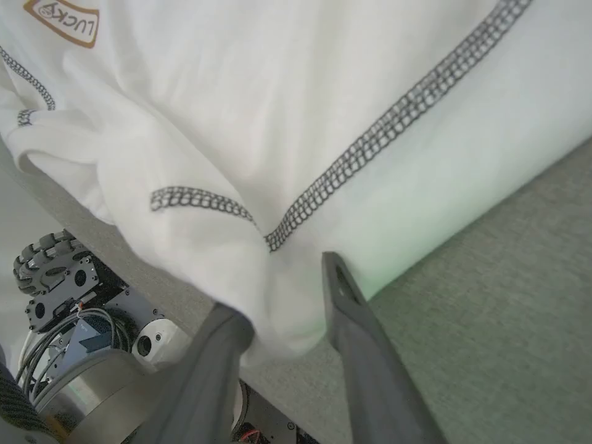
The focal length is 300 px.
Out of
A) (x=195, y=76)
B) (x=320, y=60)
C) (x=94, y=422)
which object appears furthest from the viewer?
(x=94, y=422)

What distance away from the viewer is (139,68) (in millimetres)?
146

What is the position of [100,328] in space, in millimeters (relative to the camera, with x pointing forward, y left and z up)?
(394, 260, -142)

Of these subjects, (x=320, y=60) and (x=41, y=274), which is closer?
(x=320, y=60)

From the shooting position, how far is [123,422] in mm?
261

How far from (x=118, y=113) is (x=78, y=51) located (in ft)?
0.20

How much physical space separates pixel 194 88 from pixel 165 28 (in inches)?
1.39

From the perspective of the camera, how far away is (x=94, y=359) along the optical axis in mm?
292

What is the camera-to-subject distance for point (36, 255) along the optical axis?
0.42 m

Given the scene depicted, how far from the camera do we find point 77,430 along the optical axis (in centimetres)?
24.5

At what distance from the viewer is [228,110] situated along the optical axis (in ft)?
0.42

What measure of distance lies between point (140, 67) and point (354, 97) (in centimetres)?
11.1

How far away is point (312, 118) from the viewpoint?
110 millimetres

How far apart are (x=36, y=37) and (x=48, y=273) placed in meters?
0.39

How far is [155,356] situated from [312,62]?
391 mm

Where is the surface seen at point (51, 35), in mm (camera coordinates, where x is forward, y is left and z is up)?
(164, 140, 107)

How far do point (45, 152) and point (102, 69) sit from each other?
0.171 ft

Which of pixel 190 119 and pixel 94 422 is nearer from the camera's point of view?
pixel 190 119

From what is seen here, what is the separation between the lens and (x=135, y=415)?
269mm

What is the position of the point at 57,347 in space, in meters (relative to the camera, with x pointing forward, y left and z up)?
(0.414, 0.339, -0.178)

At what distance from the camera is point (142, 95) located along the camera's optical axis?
0.14m

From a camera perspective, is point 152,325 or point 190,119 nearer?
point 190,119

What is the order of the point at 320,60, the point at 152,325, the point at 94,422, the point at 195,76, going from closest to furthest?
1. the point at 320,60
2. the point at 195,76
3. the point at 94,422
4. the point at 152,325
